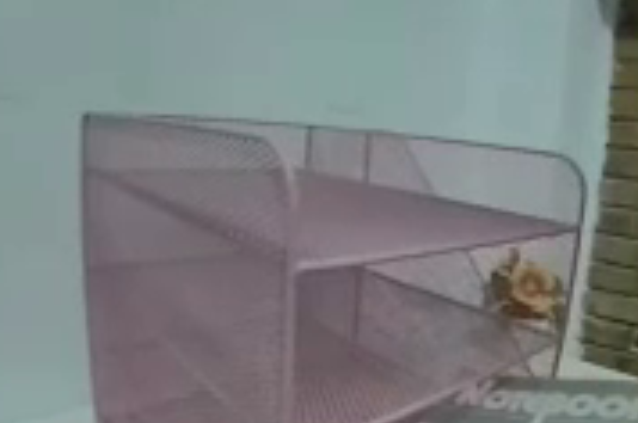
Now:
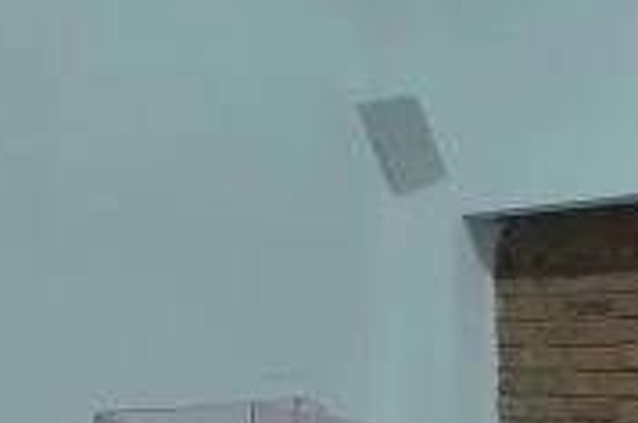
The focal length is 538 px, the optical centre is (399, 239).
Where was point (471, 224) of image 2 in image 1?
out of view
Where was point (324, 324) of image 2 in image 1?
[406, 54]
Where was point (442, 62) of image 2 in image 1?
out of view
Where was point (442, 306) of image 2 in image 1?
[552, 53]
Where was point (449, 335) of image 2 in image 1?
[558, 89]
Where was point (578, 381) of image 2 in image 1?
out of view
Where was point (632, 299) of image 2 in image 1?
out of view
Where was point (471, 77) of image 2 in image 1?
out of view
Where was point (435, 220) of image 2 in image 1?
out of view
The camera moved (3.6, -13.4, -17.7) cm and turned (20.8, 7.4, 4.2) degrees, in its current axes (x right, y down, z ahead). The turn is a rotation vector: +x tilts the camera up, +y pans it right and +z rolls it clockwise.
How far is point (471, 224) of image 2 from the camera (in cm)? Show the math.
Same point in image 1: out of view, so can't triangulate
Estimated depth ≈ 121.1 cm
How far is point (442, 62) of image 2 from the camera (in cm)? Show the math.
Same point in image 1: out of view, so can't triangulate
Estimated depth ≈ 115.6 cm
